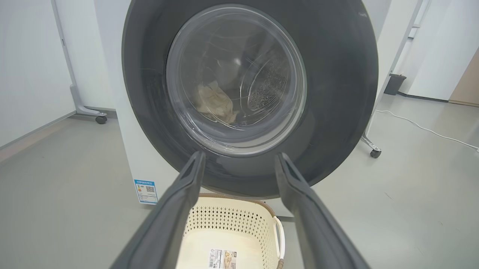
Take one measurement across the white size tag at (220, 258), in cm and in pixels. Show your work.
Actual span ~ 7.7 cm
Endpoints: (209, 258), (236, 258)
Span in the image = 236 - 209 = 27 px
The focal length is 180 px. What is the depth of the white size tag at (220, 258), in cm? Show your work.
Depth = focal length * actual span / span in the image = 180 * 7.7 / 27 = 51.3 cm
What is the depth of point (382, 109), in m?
2.071
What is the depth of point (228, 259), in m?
0.519
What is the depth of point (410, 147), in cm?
128.0
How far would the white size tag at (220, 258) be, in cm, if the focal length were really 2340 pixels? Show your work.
Depth = focal length * actual span / span in the image = 2340 * 7.7 / 27 = 667.3 cm
